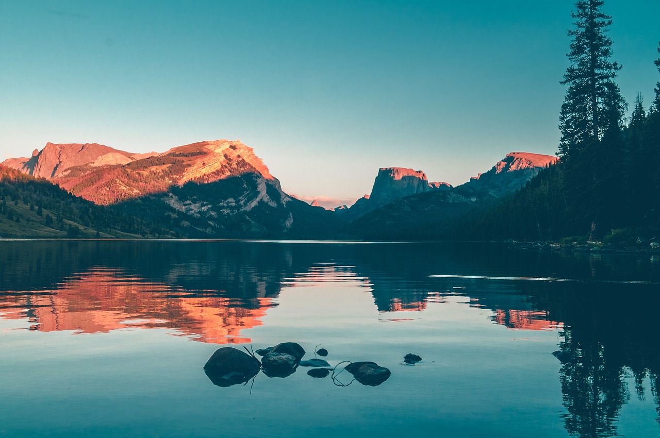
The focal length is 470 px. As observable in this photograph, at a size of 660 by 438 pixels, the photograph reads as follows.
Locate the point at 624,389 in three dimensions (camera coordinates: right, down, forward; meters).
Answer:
(10.55, 6.13, 16.84)

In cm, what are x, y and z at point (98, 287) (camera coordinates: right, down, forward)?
(-2300, 678, 4659)

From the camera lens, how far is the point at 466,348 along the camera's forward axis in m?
23.7

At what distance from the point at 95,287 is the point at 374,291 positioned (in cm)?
2781

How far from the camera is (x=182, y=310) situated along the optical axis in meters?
33.8

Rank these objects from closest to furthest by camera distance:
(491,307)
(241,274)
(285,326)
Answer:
(285,326), (491,307), (241,274)

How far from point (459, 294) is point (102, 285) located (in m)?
36.1

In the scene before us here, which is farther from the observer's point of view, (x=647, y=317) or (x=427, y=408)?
(x=647, y=317)

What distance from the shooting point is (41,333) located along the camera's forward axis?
1010 inches

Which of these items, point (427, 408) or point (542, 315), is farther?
point (542, 315)

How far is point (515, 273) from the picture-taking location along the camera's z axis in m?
65.6

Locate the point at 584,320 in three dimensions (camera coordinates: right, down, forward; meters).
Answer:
(16.55, 6.61, 30.48)

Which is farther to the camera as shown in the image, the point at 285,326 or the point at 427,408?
the point at 285,326

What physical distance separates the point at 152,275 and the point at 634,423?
192ft

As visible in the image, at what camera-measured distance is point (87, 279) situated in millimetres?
55062

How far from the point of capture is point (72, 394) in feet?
53.5

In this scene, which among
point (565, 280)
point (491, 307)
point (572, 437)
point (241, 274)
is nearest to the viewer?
point (572, 437)

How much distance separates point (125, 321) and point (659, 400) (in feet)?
90.1

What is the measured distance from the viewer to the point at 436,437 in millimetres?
13312

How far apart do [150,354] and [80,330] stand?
779cm

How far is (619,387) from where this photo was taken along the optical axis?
674 inches

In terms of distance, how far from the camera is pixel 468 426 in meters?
14.1

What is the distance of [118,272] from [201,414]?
57.4 meters
